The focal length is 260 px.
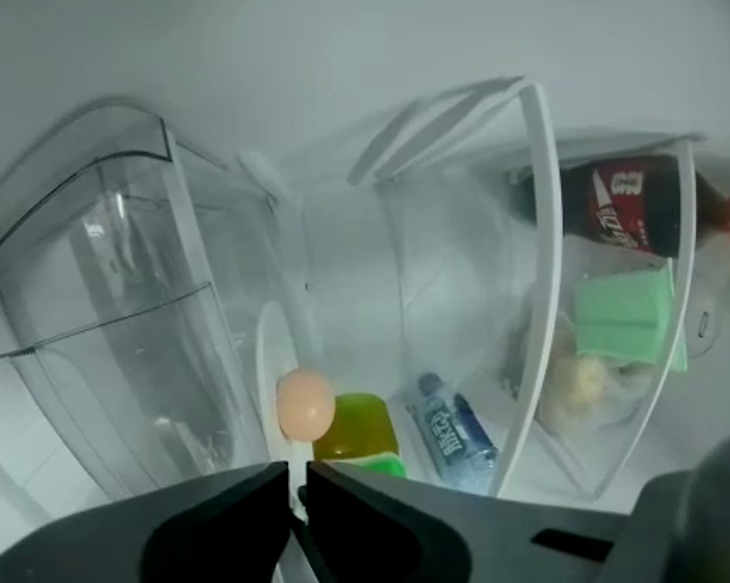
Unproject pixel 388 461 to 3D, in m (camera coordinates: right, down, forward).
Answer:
(0.033, 0.181, 0.246)

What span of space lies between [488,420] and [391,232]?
13.72 inches

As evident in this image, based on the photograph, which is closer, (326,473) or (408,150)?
(326,473)

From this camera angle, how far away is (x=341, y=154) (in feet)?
0.70

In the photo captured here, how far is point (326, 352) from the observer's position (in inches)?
16.25

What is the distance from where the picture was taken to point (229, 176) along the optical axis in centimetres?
17.1

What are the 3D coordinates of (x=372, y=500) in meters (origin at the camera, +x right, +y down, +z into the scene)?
(0.005, 0.060, 0.061)

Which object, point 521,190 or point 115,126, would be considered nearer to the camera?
point 115,126

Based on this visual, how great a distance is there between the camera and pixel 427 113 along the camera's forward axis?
0.15m

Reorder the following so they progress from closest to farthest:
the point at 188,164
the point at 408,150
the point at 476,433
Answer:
the point at 188,164 < the point at 408,150 < the point at 476,433

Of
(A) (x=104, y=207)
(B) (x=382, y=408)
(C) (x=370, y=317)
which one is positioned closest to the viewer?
(A) (x=104, y=207)

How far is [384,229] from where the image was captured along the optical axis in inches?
15.23

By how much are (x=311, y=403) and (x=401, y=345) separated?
0.31m

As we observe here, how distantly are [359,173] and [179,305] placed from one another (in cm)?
26.1

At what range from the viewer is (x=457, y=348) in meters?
0.46

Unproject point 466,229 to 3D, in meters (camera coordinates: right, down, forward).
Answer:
(0.158, -0.098, 0.407)

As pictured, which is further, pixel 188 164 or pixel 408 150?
pixel 408 150

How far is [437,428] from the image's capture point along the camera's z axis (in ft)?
1.10

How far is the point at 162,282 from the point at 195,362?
38mm

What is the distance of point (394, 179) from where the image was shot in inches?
14.48

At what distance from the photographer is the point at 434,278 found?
418 millimetres

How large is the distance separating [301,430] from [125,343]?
0.372 ft

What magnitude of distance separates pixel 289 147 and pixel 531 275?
0.45 meters
